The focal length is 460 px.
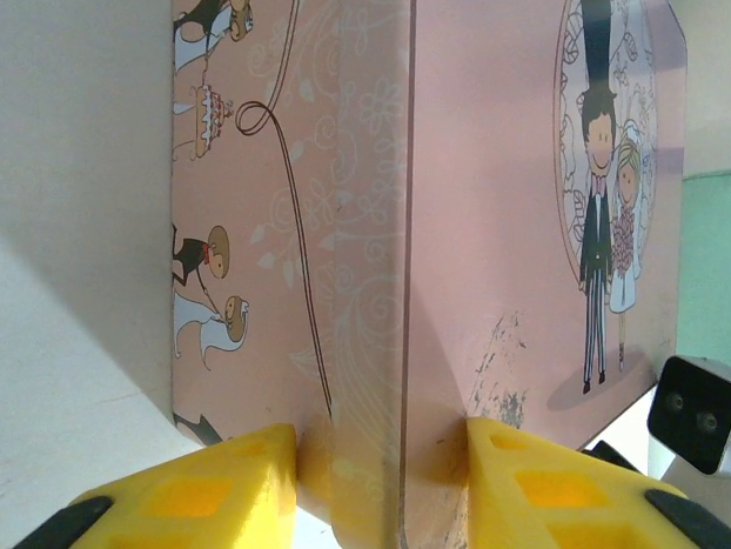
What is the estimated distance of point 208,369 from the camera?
0.119 m

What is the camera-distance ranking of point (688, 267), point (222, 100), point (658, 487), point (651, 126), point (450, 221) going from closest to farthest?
point (658, 487)
point (450, 221)
point (222, 100)
point (651, 126)
point (688, 267)

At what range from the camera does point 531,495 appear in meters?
0.069

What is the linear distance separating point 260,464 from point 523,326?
71 millimetres

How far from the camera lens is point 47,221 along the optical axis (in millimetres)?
108

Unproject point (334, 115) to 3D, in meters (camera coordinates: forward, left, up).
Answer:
(0.084, 0.006, 0.029)

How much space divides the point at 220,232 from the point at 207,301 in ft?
0.061

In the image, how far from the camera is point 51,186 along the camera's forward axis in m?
0.108

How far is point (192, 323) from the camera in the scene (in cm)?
12.4

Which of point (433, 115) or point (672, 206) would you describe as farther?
point (672, 206)

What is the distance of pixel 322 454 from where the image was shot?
89mm

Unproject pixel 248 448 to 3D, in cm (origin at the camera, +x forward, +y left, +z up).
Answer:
(7.9, 2.0, -3.0)

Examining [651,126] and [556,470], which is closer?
[556,470]

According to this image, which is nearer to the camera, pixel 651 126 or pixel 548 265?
pixel 548 265

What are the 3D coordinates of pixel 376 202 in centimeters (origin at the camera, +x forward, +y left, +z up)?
(7.7, -0.2, 1.2)

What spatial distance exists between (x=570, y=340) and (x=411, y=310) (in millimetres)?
82

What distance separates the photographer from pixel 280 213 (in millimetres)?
97

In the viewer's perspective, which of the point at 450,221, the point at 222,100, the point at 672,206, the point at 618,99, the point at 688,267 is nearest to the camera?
the point at 450,221

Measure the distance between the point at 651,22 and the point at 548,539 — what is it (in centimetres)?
20.0

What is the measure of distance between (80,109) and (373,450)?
0.105m

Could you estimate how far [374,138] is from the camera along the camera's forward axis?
0.253 ft

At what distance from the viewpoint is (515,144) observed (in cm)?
10.4
